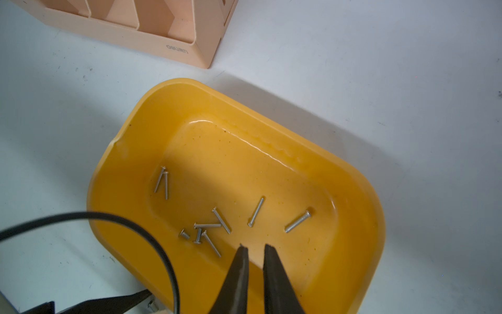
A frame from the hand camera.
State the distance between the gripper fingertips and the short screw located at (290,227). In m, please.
About 0.109 m.
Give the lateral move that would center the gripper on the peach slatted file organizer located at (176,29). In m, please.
Left: 0.114 m.
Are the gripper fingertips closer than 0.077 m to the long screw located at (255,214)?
No.
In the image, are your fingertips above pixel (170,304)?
Yes.
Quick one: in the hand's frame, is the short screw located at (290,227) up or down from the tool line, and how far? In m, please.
Down: 0.064 m.
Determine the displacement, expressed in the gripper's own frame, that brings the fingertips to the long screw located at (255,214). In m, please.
Right: 0.003 m / down: 0.057 m / forward: 0.090 m.
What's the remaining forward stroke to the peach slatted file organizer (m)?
About 0.249 m.
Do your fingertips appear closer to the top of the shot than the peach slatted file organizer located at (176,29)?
No.
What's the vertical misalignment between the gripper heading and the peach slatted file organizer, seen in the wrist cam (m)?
Up: 0.128 m.
